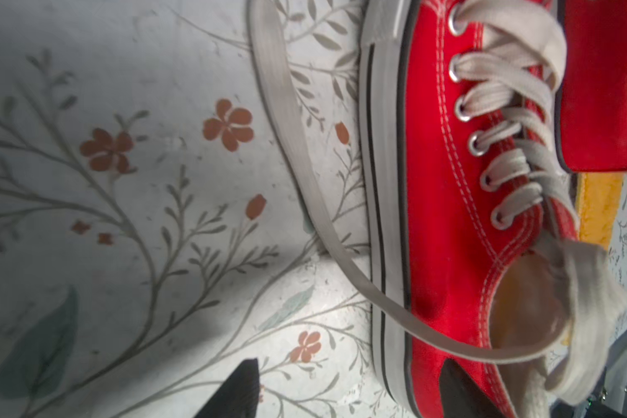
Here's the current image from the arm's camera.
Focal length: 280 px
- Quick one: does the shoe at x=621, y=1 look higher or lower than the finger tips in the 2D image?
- higher
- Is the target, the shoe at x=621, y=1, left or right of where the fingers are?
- right
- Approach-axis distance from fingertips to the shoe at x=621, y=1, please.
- 12.1 centimetres
